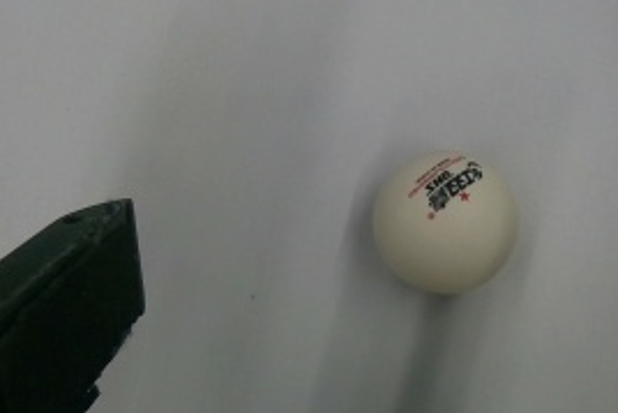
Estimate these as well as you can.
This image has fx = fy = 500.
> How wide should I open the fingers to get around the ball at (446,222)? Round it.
0.04 metres
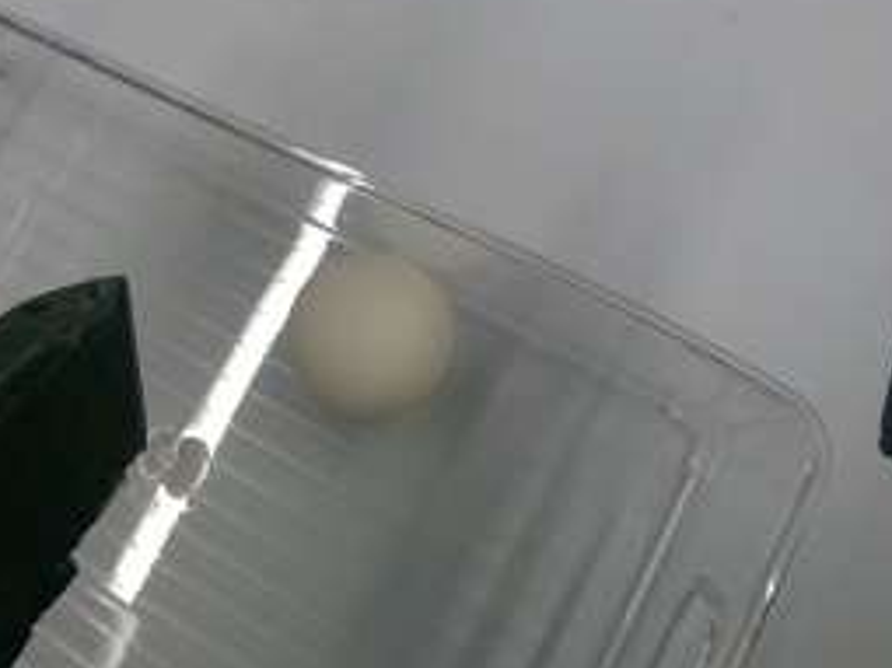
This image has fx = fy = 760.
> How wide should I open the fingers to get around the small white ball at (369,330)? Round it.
0.04 metres
